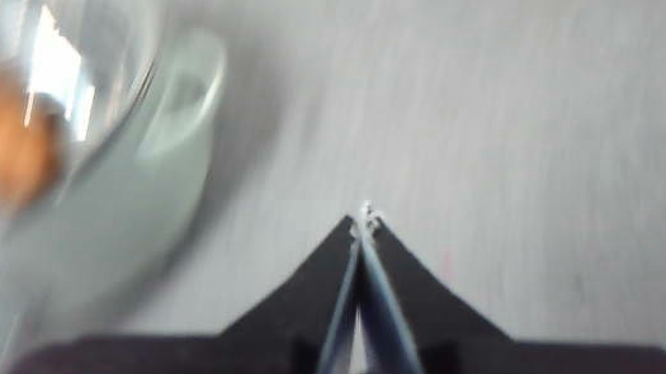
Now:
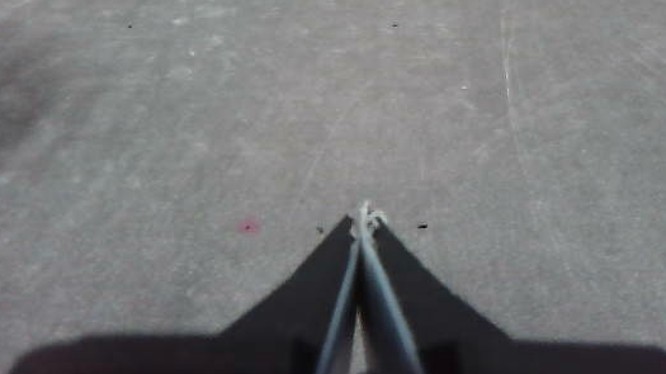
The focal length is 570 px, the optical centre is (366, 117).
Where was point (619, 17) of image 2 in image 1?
out of view
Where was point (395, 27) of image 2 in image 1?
[579, 24]
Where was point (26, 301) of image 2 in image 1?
hidden
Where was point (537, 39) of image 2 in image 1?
out of view
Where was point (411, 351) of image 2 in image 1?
on the gripper
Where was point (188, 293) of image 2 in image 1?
hidden
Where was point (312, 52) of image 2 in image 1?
[499, 54]
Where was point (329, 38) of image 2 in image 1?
[514, 35]
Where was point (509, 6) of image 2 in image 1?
out of view
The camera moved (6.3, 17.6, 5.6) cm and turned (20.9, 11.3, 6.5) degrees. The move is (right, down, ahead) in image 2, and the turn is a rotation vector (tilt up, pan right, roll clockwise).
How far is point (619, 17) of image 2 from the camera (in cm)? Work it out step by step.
In image 1: out of view, so can't triangulate
Depth by eye ≈ 51.1 cm
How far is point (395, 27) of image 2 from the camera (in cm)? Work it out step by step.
In image 1: (579, 24)
Lens distortion: small
Corrected for the turn = (579, 24) rotated by (-20.9, -11.3, -6.5) degrees = (458, 218)
Disparity in y = 218 − 27 = 191 px
Pixels from centre = 218 − 117 = 101 px
Depth = (focal length × move down − pixels from centre × move ahead) ÷ disparity = (570 × 17.6 − 101 × 5.6) ÷ 191 = (10032 − 565.6) ÷ 191 = 9466.4 ÷ 191 = 49.6 cm
